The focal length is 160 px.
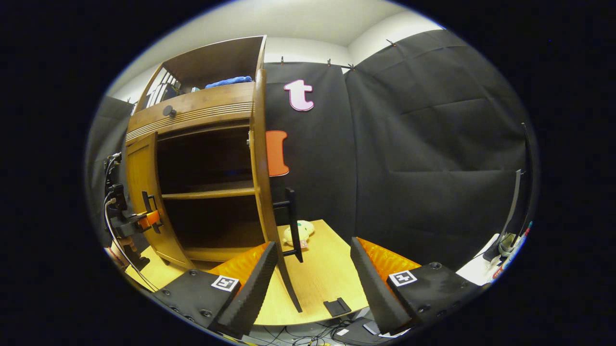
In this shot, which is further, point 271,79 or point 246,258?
point 271,79

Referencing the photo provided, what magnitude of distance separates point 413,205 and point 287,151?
0.87 m

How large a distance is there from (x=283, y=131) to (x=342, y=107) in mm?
503

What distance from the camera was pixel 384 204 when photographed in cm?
88.1

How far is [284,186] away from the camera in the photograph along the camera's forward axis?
3.449 ft

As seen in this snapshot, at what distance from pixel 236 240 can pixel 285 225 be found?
44.2 cm

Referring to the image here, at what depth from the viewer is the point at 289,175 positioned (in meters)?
1.04

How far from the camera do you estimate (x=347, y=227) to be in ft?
3.72

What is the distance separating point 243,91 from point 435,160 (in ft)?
2.81

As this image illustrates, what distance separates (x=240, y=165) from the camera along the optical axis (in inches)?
30.16

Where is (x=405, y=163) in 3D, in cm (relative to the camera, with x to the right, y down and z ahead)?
(53.2, -8.4, 72.8)

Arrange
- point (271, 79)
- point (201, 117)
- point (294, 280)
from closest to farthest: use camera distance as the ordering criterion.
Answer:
point (201, 117)
point (294, 280)
point (271, 79)

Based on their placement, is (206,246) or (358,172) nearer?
(206,246)

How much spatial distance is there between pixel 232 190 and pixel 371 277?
0.48 metres

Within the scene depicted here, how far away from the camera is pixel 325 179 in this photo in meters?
1.08

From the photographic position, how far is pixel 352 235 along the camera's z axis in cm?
114.5

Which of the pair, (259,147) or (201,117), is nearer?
(259,147)

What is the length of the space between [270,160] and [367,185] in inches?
27.16

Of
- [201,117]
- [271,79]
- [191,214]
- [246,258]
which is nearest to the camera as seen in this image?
[246,258]

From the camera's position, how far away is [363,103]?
0.98 metres

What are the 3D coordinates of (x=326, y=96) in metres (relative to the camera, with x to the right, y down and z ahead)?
(0.128, -0.686, 1.015)

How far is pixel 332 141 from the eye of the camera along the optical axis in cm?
106.0

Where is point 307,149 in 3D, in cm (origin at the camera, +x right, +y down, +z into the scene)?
(-0.9, -21.0, 103.9)
